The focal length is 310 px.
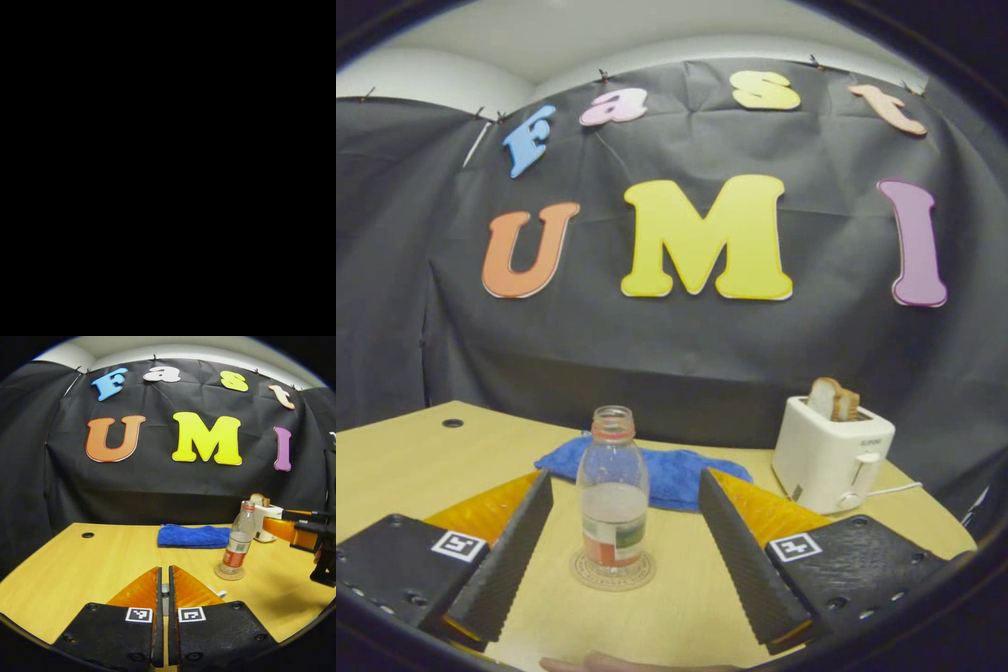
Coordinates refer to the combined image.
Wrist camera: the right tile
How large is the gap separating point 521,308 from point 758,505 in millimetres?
765

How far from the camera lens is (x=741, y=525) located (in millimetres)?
84

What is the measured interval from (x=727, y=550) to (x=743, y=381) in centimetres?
55.4

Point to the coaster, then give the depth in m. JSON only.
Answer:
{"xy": [613, 574], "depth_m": 0.220}

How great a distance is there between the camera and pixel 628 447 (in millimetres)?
217

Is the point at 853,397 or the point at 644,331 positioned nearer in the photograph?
the point at 853,397

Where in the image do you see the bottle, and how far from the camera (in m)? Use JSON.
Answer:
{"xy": [613, 504], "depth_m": 0.199}

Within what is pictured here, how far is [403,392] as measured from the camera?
70.3cm

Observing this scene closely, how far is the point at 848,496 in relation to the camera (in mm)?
331

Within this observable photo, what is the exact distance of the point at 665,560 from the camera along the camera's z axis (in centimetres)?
26.2

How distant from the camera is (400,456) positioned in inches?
14.49

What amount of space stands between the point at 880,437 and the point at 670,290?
1.686 ft

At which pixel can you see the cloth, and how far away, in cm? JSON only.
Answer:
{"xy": [673, 476], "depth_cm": 43.0}

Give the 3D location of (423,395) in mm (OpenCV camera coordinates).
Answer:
(-840, 215, 776)

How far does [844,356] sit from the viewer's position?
57.1 cm

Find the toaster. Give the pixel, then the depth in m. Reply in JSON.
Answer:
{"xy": [832, 457], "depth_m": 0.344}

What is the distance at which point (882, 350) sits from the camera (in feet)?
1.789

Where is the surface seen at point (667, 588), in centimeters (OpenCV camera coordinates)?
(1.1, 29.0, 21.2)

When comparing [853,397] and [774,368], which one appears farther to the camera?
[774,368]

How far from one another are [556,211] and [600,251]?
0.675ft

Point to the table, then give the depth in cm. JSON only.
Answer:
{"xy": [403, 467], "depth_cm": 34.0}

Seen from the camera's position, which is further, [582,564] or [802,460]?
[802,460]
